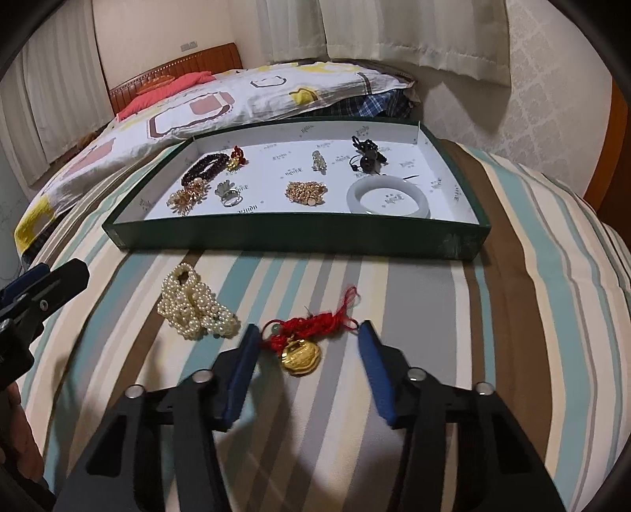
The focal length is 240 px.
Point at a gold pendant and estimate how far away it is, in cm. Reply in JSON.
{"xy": [301, 356], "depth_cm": 11.6}
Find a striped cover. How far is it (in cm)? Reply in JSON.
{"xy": [314, 454], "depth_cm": 8.8}
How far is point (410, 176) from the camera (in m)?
0.216
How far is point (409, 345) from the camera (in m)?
0.117
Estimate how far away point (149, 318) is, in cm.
14.3
